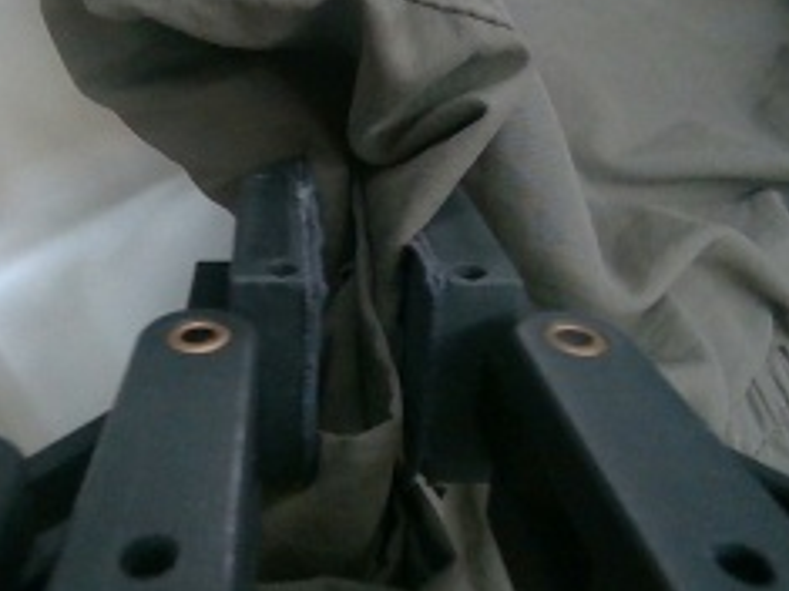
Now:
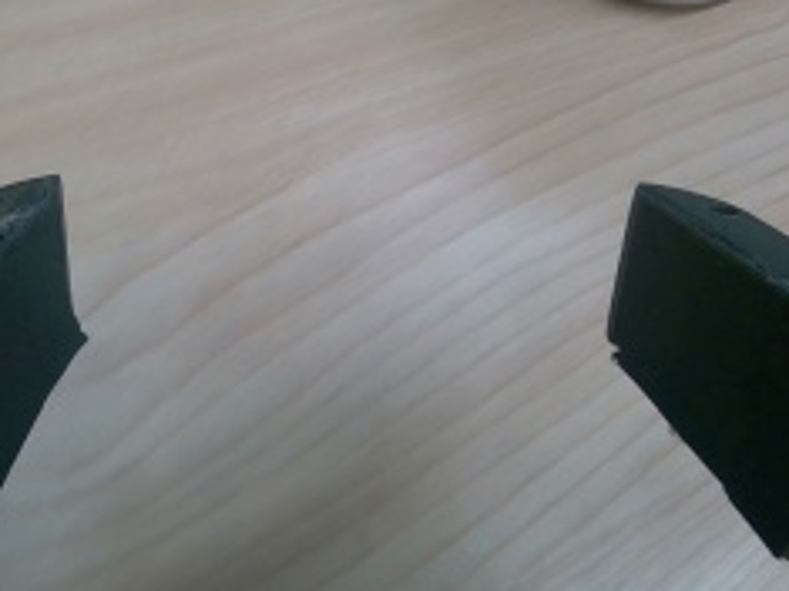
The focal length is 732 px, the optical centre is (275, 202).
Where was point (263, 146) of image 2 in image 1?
out of view
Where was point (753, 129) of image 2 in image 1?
out of view
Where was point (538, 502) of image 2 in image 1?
out of view
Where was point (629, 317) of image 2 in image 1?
on the gripper
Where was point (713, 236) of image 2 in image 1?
on the gripper
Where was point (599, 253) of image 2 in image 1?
out of view
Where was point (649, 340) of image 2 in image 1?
on the gripper
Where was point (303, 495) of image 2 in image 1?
out of view
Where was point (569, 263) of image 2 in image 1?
out of view
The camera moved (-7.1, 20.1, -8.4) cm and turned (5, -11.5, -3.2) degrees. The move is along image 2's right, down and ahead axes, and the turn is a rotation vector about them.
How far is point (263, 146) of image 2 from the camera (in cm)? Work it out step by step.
In image 1: out of view, so can't triangulate
Depth ~ 16.7 cm
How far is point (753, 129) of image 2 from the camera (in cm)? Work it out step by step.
In image 1: out of view, so can't triangulate
Depth ~ 17.9 cm
